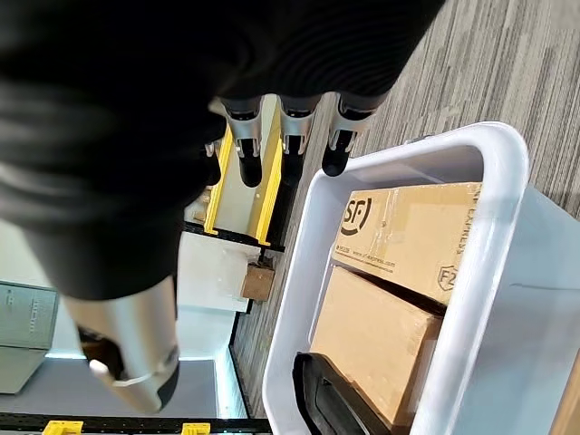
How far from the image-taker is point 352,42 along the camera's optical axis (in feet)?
0.214

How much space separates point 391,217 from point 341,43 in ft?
0.791

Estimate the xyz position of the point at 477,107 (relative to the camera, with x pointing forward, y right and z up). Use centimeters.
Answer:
(65.5, 45.9, 28.3)

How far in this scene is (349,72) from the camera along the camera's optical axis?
0.076m

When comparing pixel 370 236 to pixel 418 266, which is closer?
pixel 418 266

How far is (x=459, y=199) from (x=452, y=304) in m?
0.082

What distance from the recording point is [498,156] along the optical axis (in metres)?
0.173

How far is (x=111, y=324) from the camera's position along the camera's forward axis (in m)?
0.063

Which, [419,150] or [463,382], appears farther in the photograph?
[419,150]

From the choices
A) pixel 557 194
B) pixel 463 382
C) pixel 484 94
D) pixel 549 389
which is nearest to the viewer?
pixel 463 382

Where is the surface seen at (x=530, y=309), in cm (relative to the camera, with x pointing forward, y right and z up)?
(20.9, 18.6, -5.7)

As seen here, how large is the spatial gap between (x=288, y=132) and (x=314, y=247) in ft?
0.944

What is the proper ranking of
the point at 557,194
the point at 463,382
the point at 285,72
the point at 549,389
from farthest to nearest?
the point at 557,194, the point at 549,389, the point at 463,382, the point at 285,72

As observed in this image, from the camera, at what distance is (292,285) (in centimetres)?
44.5

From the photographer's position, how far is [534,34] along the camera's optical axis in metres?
0.553

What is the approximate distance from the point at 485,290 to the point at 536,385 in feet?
0.452

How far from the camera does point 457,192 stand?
216mm

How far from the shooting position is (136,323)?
6.5 cm

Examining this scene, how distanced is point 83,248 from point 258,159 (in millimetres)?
134

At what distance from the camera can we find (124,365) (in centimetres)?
7.0

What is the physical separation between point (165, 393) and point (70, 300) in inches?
1.57

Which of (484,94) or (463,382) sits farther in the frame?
(484,94)

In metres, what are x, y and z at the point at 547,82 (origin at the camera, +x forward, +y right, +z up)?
(0.514, 0.495, 0.271)
